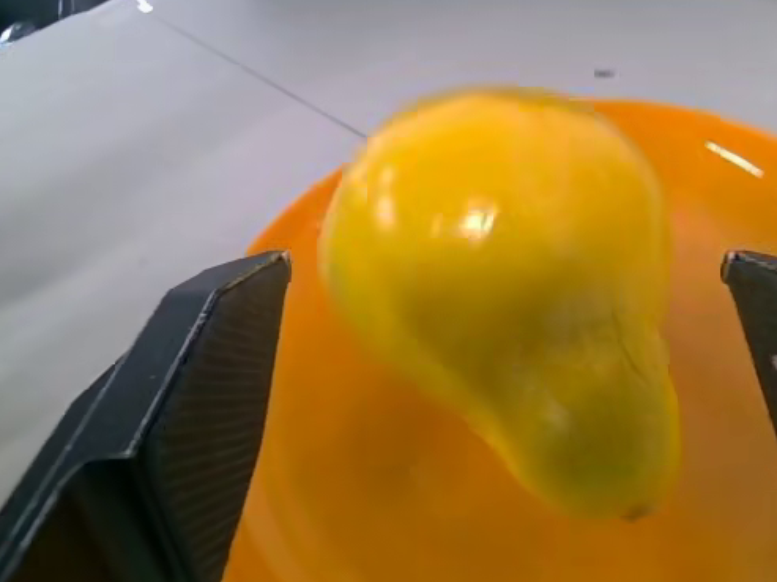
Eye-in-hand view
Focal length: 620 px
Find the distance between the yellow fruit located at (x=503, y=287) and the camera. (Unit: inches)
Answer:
Approximately 4.2 inches.
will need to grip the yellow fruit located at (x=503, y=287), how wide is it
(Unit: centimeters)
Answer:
Somewhere near 8.0 centimeters.
